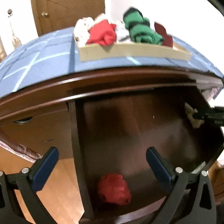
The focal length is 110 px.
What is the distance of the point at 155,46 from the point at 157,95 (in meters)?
0.19

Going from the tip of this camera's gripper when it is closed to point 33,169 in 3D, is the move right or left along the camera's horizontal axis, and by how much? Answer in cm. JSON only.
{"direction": "left", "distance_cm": 4.9}

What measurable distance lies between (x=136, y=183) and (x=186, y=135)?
0.20 m

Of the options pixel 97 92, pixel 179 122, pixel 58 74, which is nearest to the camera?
pixel 58 74

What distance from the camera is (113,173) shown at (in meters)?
0.18

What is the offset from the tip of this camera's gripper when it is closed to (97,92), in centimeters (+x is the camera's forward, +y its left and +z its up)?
(3.8, 1.1, 7.4)

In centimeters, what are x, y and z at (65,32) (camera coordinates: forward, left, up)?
(31.6, 18.1, 34.1)

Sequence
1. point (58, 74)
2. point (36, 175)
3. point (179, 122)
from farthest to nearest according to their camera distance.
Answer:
point (179, 122), point (58, 74), point (36, 175)

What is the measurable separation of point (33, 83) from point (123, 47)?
153 millimetres

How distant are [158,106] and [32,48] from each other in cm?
42.9

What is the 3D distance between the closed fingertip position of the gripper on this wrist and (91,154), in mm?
93

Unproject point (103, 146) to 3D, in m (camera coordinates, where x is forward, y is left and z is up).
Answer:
(0.218, 0.018, -0.073)

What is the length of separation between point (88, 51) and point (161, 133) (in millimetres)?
247

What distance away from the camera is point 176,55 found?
0.643 ft

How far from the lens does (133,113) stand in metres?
0.28

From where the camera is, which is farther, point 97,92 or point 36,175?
point 97,92

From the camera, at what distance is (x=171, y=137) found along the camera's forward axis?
243 millimetres

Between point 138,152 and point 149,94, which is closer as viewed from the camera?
point 138,152

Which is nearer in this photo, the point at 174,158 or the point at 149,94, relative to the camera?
the point at 174,158

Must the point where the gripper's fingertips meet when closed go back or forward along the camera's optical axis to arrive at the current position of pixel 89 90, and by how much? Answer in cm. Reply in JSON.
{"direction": "forward", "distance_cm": 3.1}

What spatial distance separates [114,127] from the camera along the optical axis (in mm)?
248

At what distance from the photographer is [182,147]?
0.23 m

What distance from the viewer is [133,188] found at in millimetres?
165

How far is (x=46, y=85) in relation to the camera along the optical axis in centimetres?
12.4

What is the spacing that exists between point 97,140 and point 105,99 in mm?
125

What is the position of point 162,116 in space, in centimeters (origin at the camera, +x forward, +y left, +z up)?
(28.2, -14.8, -1.2)

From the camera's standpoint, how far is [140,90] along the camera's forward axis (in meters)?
0.34
